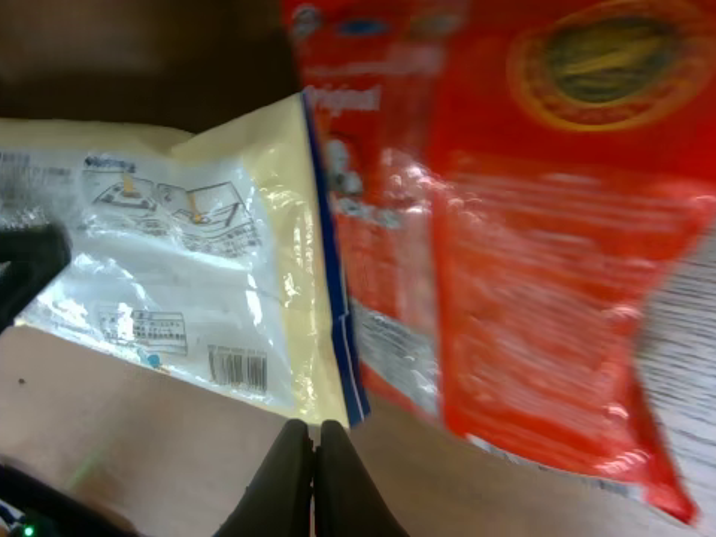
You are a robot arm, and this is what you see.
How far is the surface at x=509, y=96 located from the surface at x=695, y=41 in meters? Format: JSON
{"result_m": 0.029}
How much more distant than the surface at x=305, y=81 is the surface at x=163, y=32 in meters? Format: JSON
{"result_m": 0.039}
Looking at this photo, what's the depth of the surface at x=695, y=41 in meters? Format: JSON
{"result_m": 0.084}
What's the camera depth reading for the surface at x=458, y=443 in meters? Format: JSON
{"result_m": 0.212}
